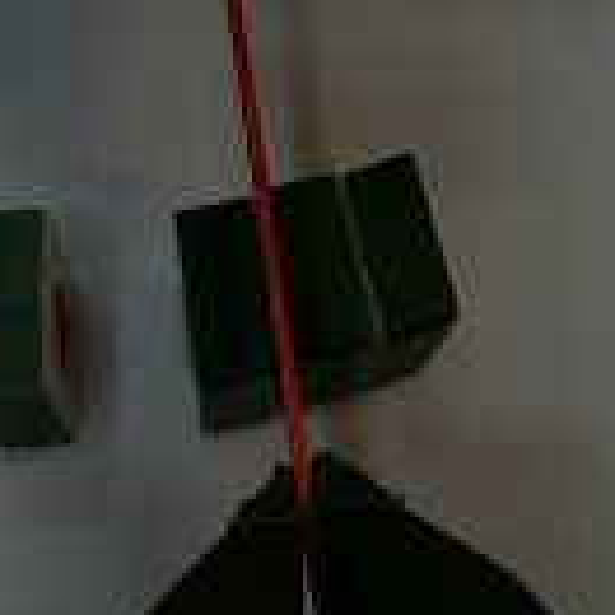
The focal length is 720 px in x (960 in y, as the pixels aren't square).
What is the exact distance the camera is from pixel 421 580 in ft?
0.29

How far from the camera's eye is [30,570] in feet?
0.60

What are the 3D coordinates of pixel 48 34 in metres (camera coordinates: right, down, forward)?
(-0.080, -0.063, 0.226)

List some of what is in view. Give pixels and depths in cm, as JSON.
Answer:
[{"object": "sushi roll", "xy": [314, 286], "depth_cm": 17.2}, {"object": "white board", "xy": [561, 53], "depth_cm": 23.9}]

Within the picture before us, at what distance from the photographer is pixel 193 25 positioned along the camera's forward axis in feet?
0.76

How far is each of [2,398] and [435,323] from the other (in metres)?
0.10

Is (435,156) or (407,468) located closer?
(407,468)

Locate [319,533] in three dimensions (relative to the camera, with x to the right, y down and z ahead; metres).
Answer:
(0.002, 0.028, 0.118)

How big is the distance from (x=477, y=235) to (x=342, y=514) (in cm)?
12.5

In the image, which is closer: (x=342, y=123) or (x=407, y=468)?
(x=407, y=468)

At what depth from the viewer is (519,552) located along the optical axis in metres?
0.19

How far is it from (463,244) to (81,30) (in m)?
0.13

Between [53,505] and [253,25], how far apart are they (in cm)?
12.6

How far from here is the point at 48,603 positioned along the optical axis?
0.591 feet

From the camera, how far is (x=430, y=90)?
0.759ft

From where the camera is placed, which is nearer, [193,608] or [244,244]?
[193,608]

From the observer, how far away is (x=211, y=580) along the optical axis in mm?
92

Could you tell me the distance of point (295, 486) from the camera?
0.392ft
